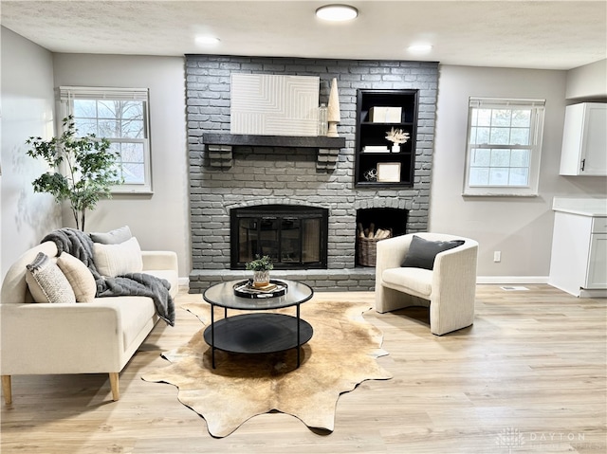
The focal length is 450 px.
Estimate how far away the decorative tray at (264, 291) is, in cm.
313.1
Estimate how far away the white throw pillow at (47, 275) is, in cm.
253.5
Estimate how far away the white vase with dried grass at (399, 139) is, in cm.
494.1
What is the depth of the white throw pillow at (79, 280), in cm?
280.5
